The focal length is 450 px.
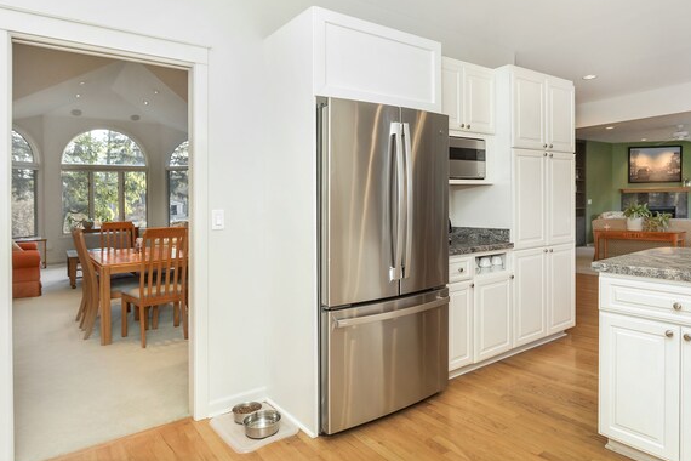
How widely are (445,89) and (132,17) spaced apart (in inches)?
79.8

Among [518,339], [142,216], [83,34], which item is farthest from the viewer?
[142,216]

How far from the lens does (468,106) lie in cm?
341

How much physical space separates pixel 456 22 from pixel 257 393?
3204 millimetres

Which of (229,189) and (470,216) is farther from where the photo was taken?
(470,216)

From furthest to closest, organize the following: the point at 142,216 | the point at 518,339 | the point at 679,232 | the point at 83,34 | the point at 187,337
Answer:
the point at 142,216 → the point at 679,232 → the point at 187,337 → the point at 518,339 → the point at 83,34

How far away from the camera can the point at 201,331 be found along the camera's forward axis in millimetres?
2679

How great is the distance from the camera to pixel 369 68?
255cm

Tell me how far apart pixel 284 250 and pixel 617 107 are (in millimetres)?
6053

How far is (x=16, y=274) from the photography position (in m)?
6.13

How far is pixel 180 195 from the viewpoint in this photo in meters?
11.1

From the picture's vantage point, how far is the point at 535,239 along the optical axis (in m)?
3.73

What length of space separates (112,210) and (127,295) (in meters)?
6.80

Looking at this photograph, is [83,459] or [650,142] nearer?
[83,459]

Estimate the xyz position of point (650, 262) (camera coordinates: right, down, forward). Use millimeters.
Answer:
(1467, 154, 2132)

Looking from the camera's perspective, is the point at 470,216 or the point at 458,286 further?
the point at 470,216

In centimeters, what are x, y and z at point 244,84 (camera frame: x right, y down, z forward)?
(-62, -90, 278)

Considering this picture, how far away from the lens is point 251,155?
2817mm

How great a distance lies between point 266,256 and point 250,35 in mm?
1371

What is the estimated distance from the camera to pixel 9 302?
216cm

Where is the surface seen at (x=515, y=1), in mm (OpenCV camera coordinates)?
(1260, -1690, 3288)

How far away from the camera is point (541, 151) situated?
3.77 m

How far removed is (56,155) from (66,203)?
3.26 feet
